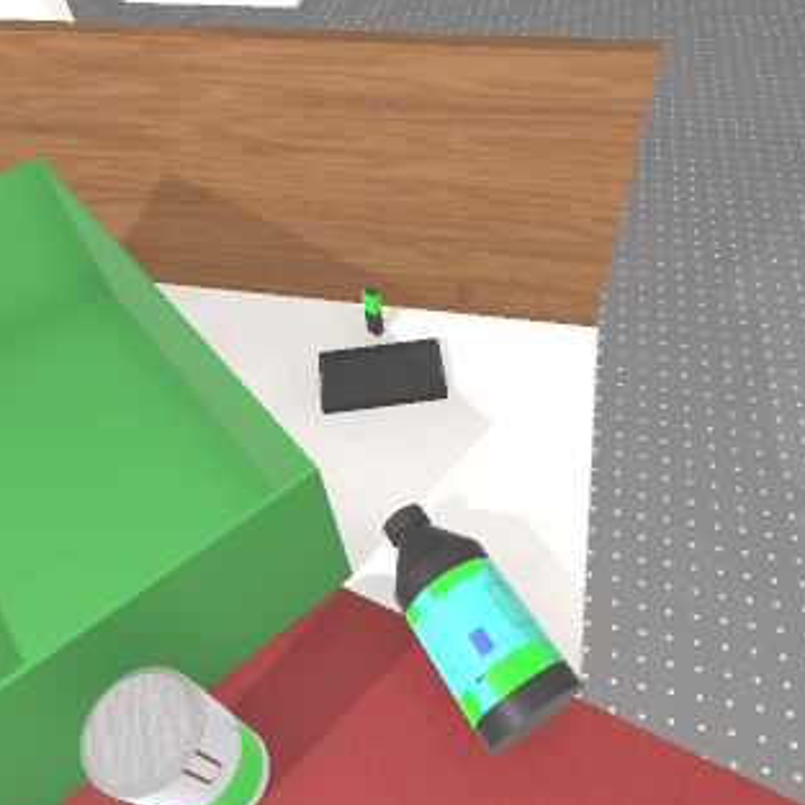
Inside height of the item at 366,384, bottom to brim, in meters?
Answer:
0.008 m
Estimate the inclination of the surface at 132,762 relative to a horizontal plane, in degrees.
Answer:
0 deg
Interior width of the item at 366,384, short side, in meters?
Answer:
0.055 m
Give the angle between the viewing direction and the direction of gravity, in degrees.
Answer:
38 deg
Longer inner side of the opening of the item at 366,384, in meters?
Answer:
0.099 m
